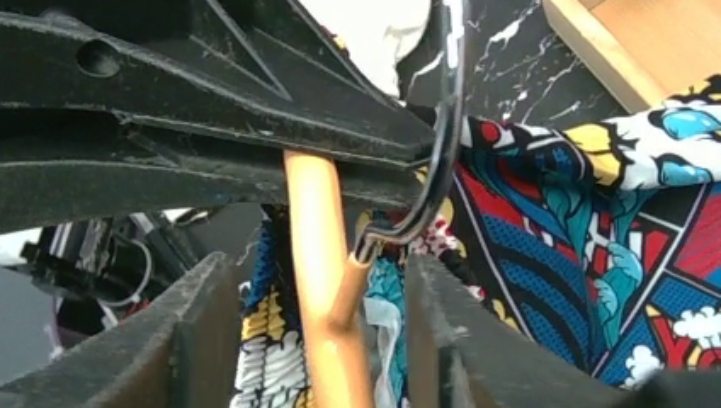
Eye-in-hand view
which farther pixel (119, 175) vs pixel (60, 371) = pixel (119, 175)
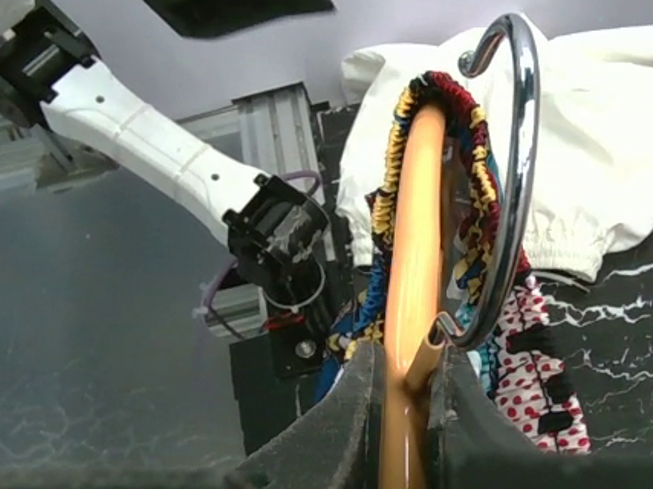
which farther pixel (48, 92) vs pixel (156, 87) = pixel (156, 87)
